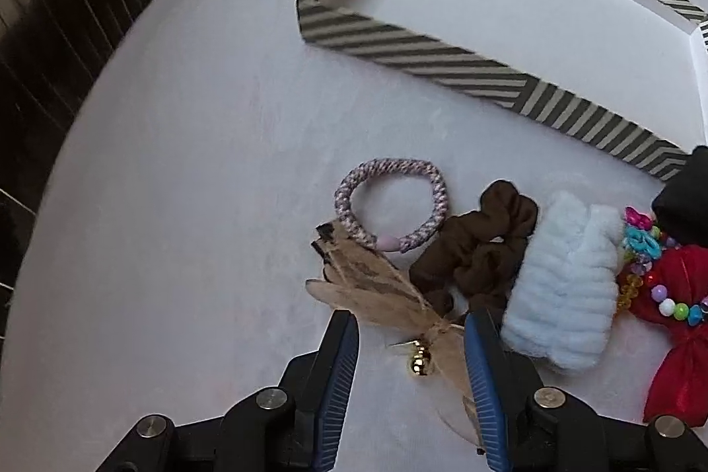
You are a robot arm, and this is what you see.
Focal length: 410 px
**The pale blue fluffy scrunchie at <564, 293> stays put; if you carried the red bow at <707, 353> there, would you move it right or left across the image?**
left

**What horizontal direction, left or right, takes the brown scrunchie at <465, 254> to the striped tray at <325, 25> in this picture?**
left

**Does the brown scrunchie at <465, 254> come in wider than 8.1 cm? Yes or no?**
no

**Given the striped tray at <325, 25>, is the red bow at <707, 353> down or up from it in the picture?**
down

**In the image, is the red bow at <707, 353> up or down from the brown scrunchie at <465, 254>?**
down

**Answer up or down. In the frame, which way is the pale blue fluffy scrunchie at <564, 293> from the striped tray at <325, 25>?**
down

